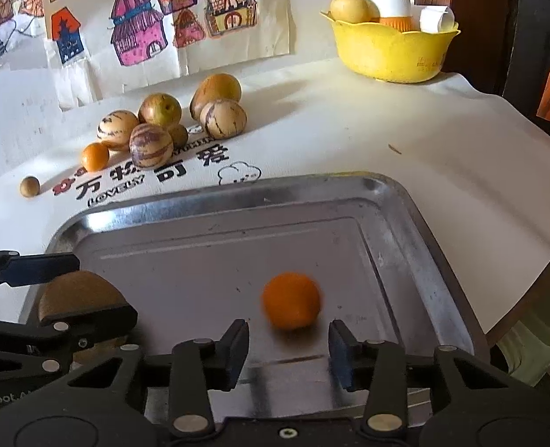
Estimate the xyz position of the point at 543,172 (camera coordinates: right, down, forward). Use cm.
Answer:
(30.3, -6.6, 28.2)

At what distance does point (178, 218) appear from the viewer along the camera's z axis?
271 millimetres

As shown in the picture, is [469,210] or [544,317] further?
[544,317]

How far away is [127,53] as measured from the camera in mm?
396

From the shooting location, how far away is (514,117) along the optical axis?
1.213 feet

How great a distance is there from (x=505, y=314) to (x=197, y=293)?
0.690ft

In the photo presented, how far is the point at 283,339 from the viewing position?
0.185 meters

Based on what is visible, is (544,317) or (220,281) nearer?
(220,281)

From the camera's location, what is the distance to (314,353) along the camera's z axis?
0.582 feet

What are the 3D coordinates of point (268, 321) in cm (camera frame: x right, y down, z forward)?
(-0.4, 5.9, 19.5)

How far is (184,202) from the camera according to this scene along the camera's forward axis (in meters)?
0.269

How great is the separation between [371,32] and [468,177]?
0.236 m

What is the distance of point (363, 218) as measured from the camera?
251 millimetres

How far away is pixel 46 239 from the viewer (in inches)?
10.72

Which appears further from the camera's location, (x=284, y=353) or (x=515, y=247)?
(x=515, y=247)

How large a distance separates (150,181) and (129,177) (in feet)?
0.105

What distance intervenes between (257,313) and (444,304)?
0.378 feet

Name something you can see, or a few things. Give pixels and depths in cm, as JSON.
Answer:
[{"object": "small orange", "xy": [292, 299], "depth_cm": 17.2}, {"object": "small brown fruit", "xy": [29, 185], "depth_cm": 31.7}, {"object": "brown kiwi", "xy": [79, 293], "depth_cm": 16.3}, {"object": "metal tray", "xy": [395, 208], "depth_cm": 24.3}, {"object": "yellow bowl", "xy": [391, 49], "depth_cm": 38.6}]
